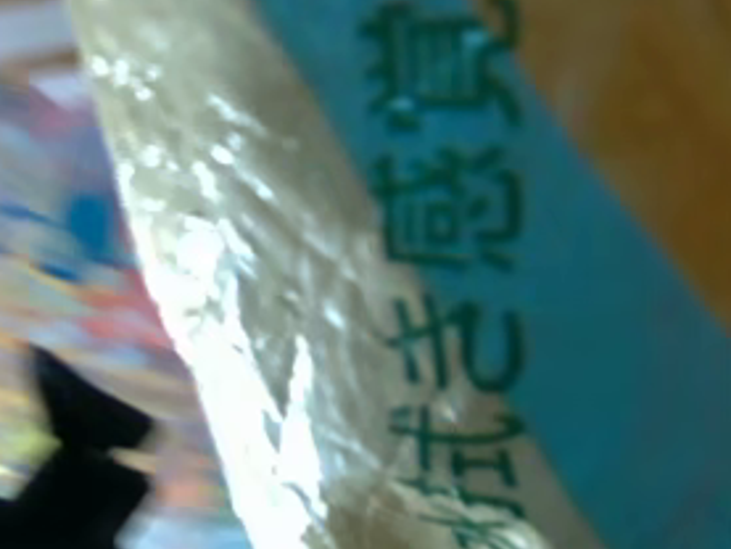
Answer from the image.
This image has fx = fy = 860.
Camera distance of the spot at (14, 220)? Tell me briefly.
Answer: Estimated at 105.2cm.
Not the pixel distance, the real one: how far is the spot at (98, 312) from the spot at (14, 220)? Tell me briefly.
Answer: They're about 17.6cm apart.
What's the depth to the spot at (600, 542)? Tell me briefly.
Answer: The depth is 6.0cm.
Please verify whether the lens is less than 200cm from the spot at (1, 413). Reply YES or NO.
Answer: YES
Is distance camera to the spot at (72, 188) smaller than 200cm? Reply YES or NO.
Answer: YES
Distance of the spot at (98, 312) from the lens? Tell me briefly.
Answer: I'd say 117.0cm.
From the spot at (600, 542), how far is the spot at (112, 310)? Tell me briefly.
Answer: I'd say 116.3cm.
